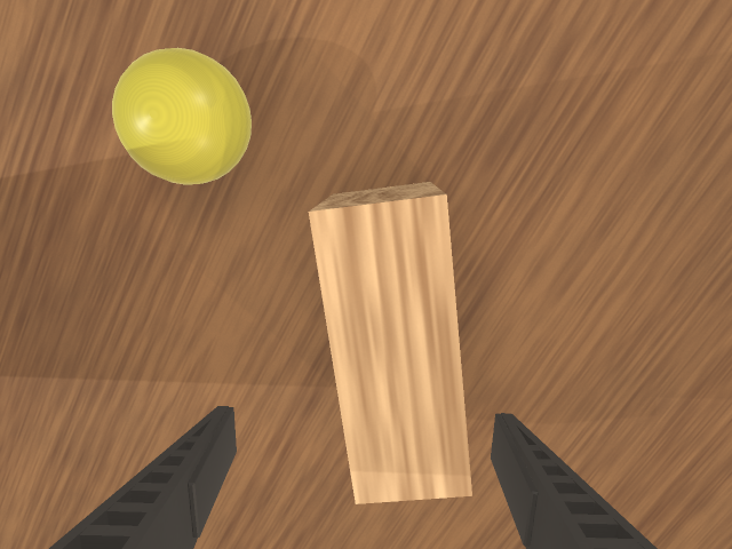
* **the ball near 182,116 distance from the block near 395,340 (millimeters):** 119
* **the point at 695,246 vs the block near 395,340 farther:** point at 695,246
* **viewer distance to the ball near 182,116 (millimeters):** 178
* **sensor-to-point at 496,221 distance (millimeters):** 236
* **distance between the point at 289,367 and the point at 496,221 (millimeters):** 140
